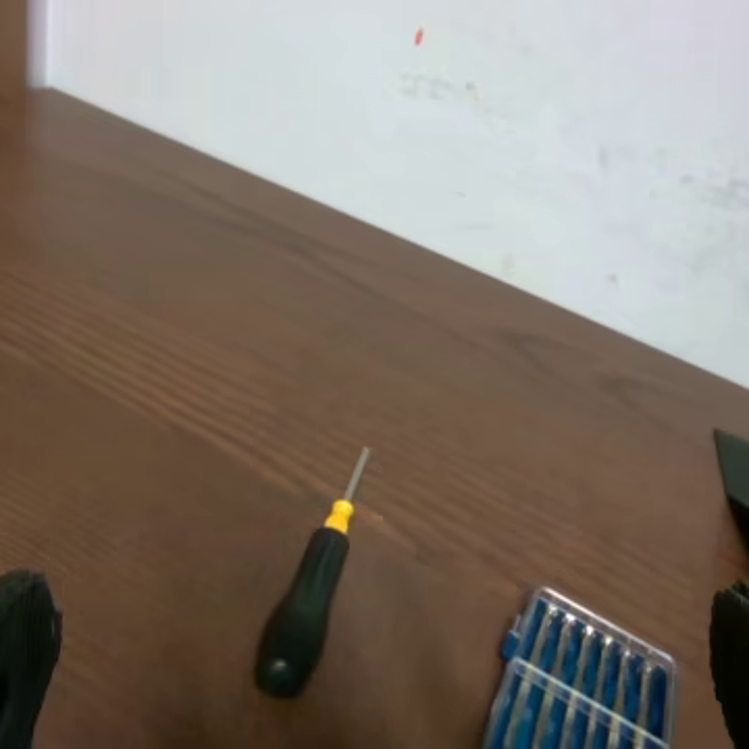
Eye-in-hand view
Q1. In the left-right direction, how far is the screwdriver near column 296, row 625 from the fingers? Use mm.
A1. It comes to 34 millimeters left.

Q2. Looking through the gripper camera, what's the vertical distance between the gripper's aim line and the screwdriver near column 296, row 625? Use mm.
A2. Just 126 millimeters down.

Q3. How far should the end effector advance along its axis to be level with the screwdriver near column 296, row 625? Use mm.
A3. The screwdriver near column 296, row 625 is 118 millimeters ahead.

